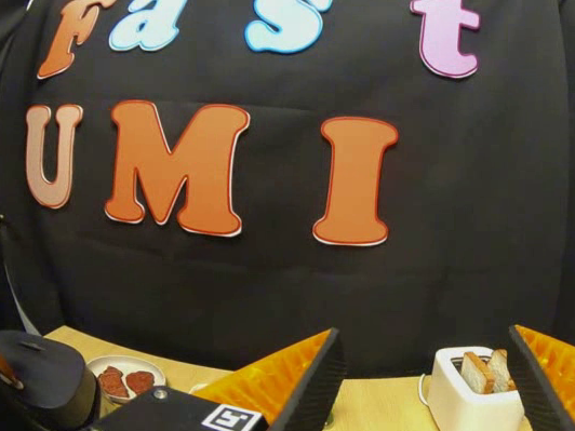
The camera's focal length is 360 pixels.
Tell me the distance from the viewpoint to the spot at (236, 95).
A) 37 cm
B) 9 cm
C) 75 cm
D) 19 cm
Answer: C)
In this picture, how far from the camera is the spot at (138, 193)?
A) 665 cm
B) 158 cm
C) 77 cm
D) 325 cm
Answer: C)
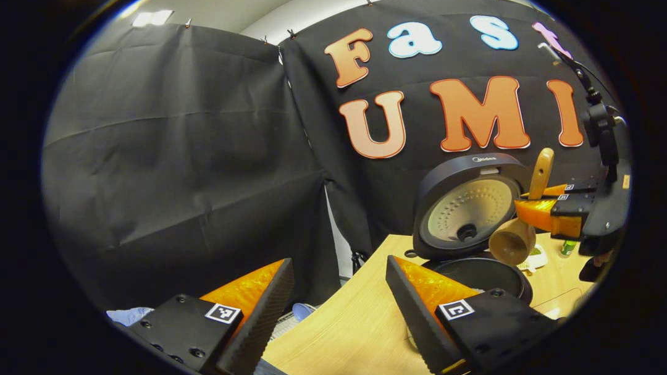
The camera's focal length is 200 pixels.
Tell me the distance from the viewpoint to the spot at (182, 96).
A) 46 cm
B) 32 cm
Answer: A)
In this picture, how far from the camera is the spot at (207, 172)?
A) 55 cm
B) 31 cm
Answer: A)
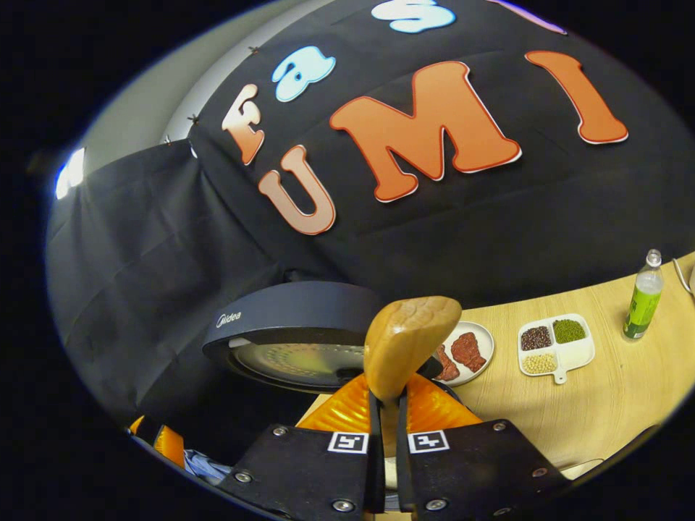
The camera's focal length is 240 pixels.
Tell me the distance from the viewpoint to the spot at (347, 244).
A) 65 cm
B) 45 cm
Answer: A)
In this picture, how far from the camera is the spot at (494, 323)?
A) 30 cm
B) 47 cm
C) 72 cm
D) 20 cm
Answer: B)
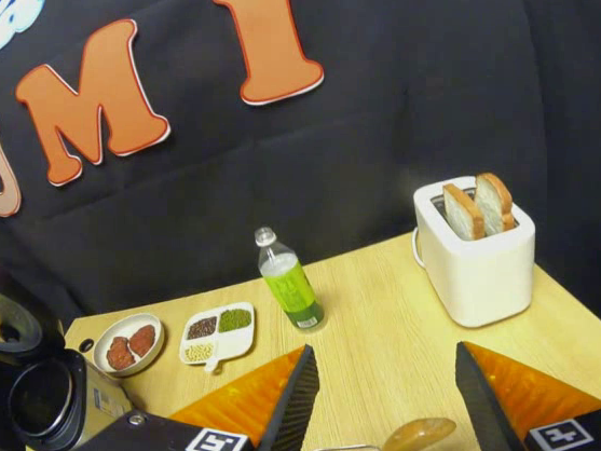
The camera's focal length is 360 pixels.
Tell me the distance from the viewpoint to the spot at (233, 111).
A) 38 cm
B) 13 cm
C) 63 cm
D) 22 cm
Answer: C)
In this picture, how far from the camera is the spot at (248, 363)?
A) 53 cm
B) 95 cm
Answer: A)
